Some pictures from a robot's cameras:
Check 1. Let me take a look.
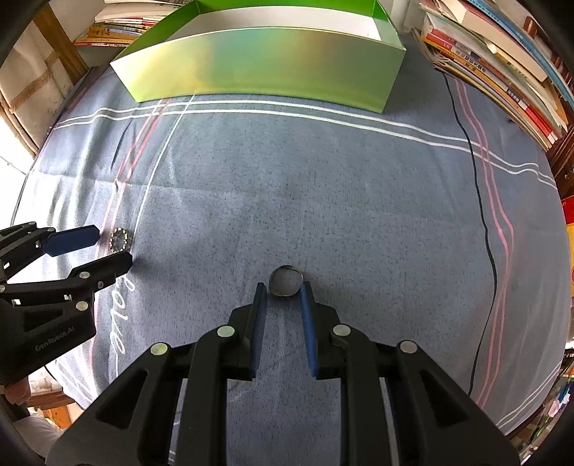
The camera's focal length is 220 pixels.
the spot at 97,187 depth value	16.1cm
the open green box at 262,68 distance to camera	14.5cm
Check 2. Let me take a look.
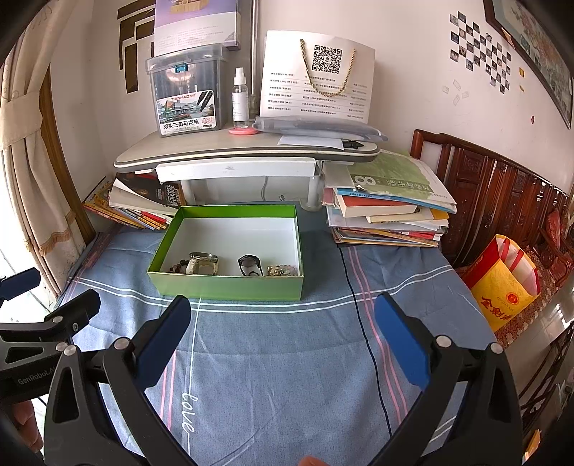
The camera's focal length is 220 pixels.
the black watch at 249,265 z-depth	44.3cm
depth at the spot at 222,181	62.8cm
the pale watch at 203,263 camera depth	42.6cm
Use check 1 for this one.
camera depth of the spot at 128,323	12.6cm
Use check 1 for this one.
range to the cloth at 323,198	14.6cm
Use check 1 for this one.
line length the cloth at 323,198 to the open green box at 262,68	12.1cm
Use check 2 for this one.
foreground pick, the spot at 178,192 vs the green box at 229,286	The green box at 229,286
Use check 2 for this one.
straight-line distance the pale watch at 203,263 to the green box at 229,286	10.4cm
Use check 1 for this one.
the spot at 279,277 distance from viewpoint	13.3cm
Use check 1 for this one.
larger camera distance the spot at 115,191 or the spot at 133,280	The spot at 115,191
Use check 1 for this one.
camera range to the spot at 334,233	13.9cm
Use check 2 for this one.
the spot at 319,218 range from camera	58.3cm
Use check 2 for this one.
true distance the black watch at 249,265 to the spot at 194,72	40.3cm
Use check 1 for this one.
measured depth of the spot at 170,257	13.9cm
